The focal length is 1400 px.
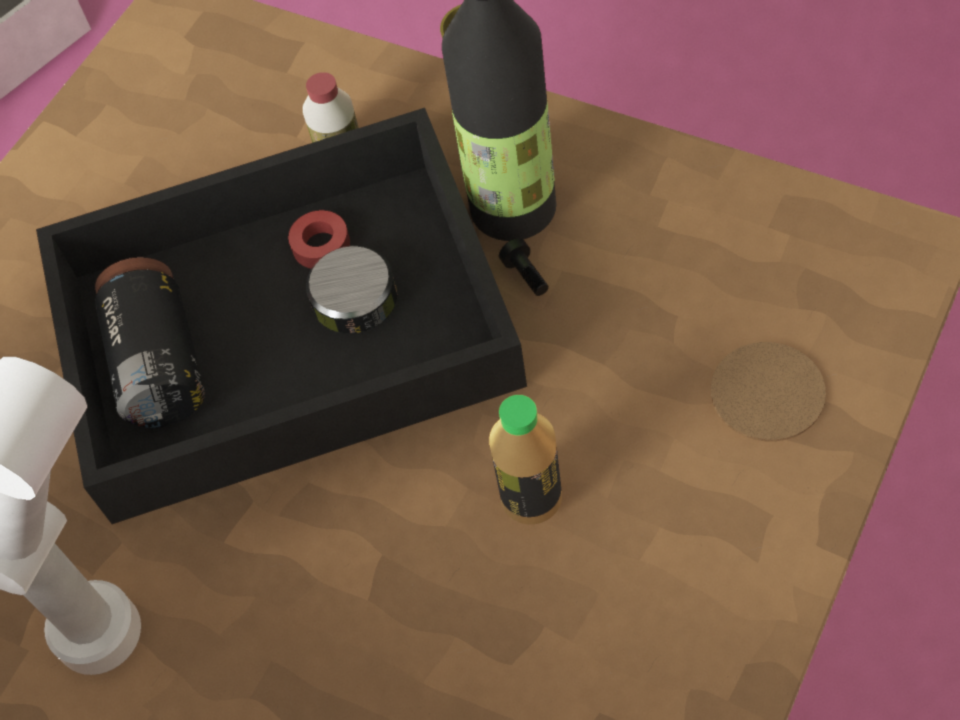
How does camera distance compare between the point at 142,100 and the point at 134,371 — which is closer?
the point at 134,371

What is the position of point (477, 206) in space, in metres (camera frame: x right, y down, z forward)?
(-0.002, -0.150, 1.365)

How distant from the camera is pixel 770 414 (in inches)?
49.41

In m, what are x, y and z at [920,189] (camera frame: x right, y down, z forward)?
(0.767, -0.297, 2.429)

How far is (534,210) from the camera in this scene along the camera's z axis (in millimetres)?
1359

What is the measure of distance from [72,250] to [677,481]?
2.084ft

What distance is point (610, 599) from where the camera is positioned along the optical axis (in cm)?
118.3

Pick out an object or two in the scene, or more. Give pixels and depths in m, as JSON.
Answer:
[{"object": "bottle", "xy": [525, 462], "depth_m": 1.132}]

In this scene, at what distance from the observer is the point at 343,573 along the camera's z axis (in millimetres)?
1220

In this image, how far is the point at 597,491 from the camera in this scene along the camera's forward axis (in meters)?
1.237

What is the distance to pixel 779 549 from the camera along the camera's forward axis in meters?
1.191

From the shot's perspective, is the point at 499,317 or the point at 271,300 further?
the point at 271,300

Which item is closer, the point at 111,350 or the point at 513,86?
the point at 513,86

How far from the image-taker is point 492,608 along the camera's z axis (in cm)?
118.9

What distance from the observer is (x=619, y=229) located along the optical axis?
54.50 inches

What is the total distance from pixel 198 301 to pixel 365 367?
0.193 meters

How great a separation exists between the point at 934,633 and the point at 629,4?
1.354 metres

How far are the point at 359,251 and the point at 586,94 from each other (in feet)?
4.472
